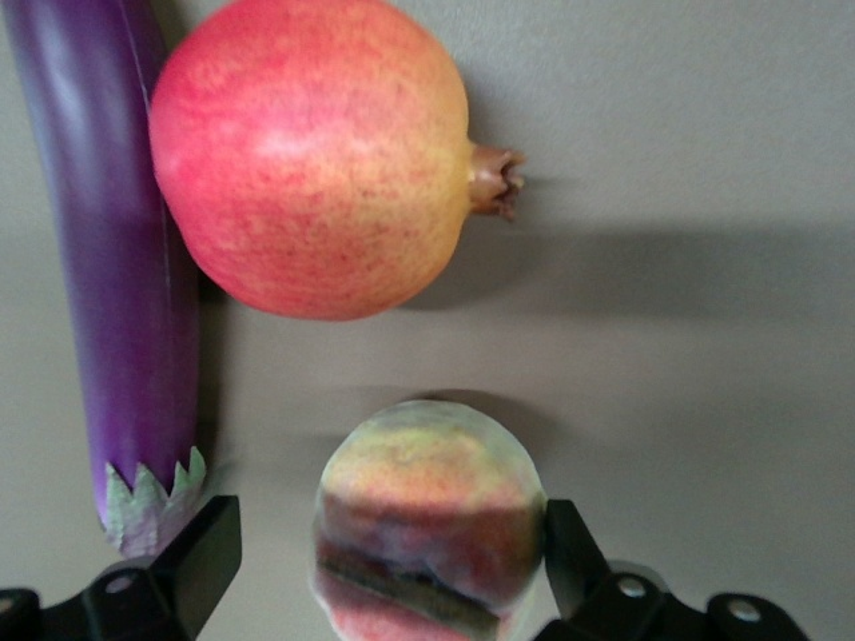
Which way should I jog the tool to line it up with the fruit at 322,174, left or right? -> Left.
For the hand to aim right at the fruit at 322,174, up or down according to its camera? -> Up.
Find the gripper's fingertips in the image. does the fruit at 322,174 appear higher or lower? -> Higher.
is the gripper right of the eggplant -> Yes.
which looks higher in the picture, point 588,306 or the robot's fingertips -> Point 588,306.
